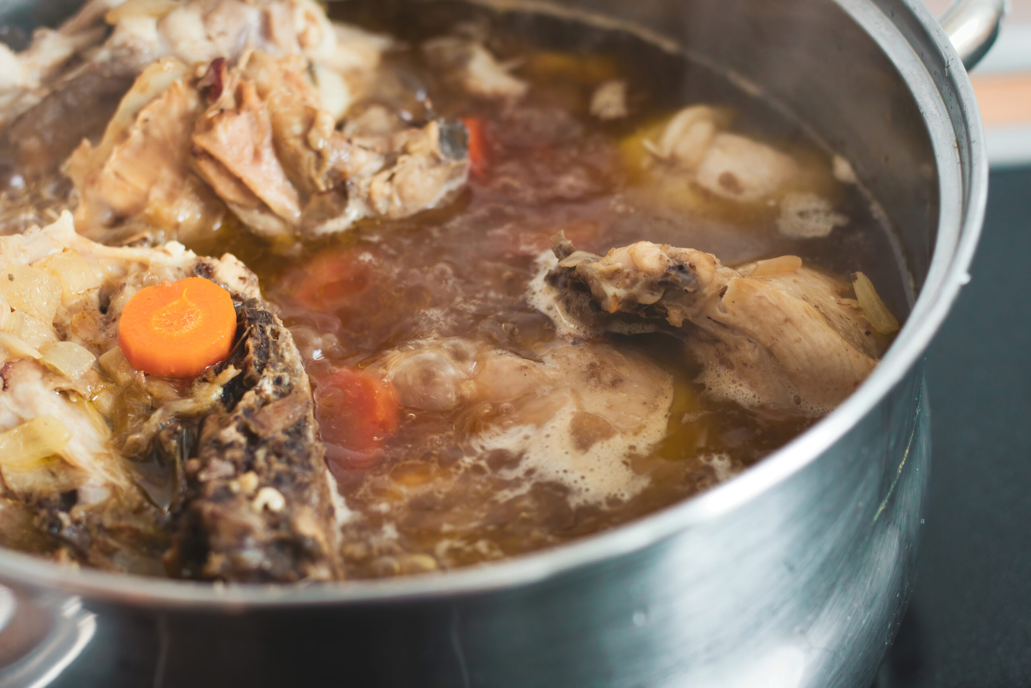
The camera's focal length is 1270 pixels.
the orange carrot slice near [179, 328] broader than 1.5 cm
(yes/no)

Yes

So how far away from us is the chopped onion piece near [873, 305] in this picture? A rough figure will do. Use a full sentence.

The distance from the camera to the chopped onion piece near [873, 305] is 29 cm.

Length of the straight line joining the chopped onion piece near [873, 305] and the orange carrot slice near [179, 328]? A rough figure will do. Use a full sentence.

Going straight from the chopped onion piece near [873, 305] to the orange carrot slice near [179, 328] covers 16 cm.

